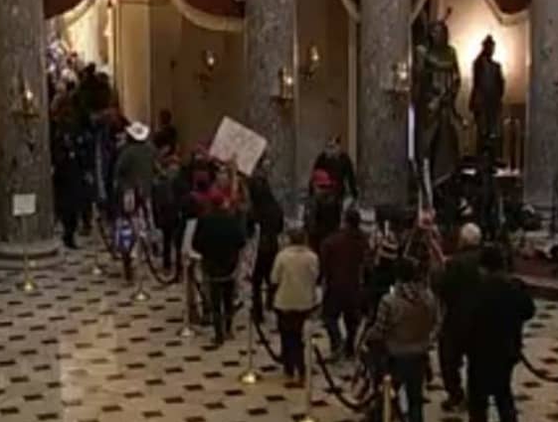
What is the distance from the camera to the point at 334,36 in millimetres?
21183

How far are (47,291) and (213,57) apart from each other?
7548 mm

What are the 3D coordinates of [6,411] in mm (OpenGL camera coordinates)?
(-2224, -1639, -10785)

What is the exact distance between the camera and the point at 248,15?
17163 mm

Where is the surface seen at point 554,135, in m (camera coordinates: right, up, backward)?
(3.77, 1.04, -18.12)

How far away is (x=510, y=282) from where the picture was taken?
9094 mm

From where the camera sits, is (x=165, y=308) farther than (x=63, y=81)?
No

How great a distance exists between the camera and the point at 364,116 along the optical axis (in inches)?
703

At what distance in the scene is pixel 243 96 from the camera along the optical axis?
20821 mm

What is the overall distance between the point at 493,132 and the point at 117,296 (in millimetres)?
6814

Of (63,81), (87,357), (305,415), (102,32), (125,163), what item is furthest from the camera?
(102,32)

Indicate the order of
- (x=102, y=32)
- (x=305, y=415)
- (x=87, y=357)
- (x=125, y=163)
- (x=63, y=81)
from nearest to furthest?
(x=305, y=415) → (x=87, y=357) → (x=125, y=163) → (x=63, y=81) → (x=102, y=32)

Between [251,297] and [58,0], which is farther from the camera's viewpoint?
[58,0]

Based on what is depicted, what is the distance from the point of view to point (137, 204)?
612 inches

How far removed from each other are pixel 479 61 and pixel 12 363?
9352 millimetres

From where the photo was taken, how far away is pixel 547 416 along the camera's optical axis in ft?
34.7

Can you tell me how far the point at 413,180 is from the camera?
60.3ft

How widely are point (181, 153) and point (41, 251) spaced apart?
561cm

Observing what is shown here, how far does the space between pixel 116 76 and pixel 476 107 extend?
7897 mm

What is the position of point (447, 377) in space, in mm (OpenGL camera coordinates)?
(1348, -1340, -10611)

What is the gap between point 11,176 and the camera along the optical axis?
1620cm

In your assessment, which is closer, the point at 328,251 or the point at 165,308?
the point at 328,251

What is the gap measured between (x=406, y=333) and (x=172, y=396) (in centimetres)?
270
